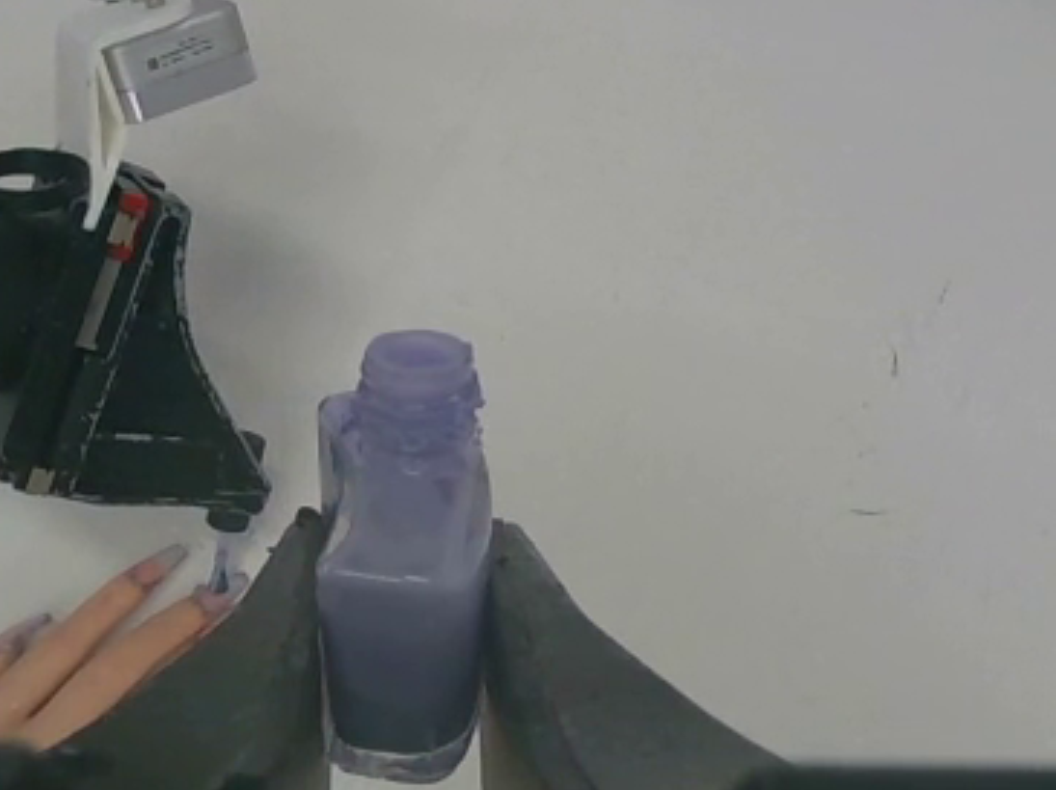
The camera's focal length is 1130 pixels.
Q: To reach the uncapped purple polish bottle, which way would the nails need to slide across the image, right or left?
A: right
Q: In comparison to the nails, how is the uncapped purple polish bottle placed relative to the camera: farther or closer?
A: closer
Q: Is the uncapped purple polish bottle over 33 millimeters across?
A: no
